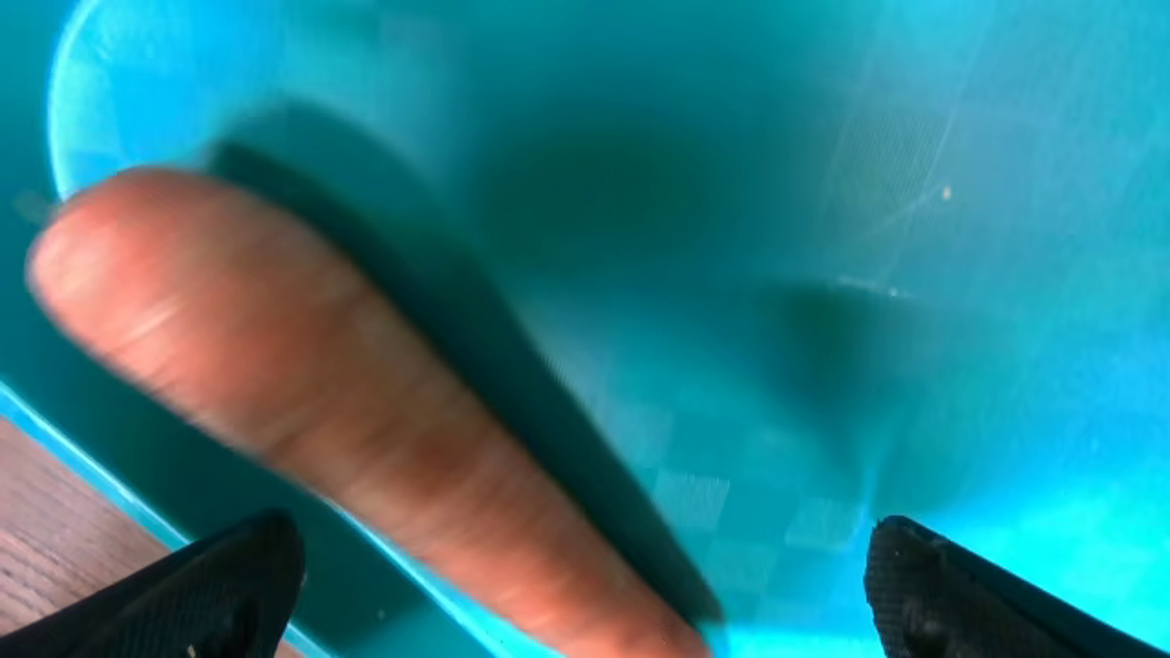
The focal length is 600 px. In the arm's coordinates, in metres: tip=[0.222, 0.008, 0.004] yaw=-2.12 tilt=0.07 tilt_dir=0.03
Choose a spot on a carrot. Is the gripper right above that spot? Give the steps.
Carrot: pixel (185, 280)
Going straight down, the gripper lands at: (582, 523)
Gap right in the image ≈ -0.048 m
Gap up in the image ≈ 0.046 m
Image right, in the arm's axes = (cos(yaw), sin(yaw)) = (cos(-2.12), sin(-2.12)) = (-0.522, -0.853)
Image up, in the arm's axes = (-sin(yaw), cos(yaw)) = (0.853, -0.522)
Move = gap right · image right + gap up · image up = -0.048 · (-0.522, -0.853) + 0.046 · (0.853, -0.522) = (0.064, 0.017) m
Goal = tip + move = (0.222, 0.008) + (0.064, 0.017) = (0.286, 0.025) m
Distance to move = √(0.064² + 0.017²) = 0.066 m
Lined up (within 0.02 m)? 0.066 ≥ 0.02, so no
